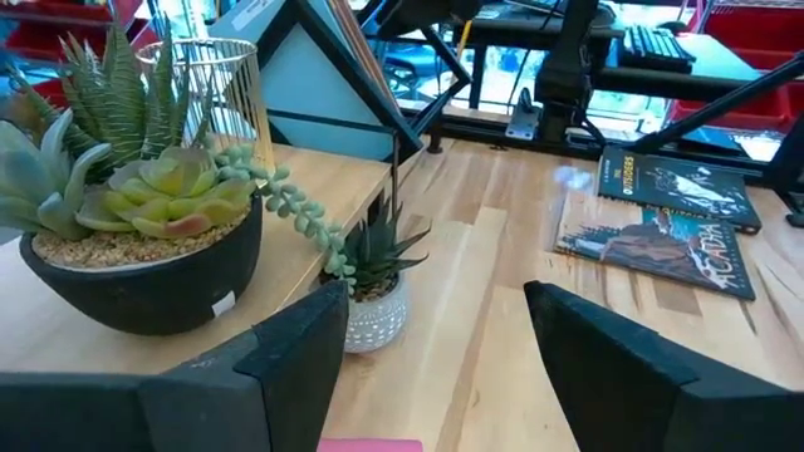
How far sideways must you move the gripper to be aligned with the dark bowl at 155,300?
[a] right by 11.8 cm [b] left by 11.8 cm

[b]

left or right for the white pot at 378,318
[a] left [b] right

[a]

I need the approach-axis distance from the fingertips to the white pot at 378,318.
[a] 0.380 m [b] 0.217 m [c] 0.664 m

[b]

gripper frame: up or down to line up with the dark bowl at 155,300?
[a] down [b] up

[a]

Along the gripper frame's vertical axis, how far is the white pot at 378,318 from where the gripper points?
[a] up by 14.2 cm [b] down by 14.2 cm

[b]

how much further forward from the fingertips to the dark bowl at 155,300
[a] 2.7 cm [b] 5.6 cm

[b]

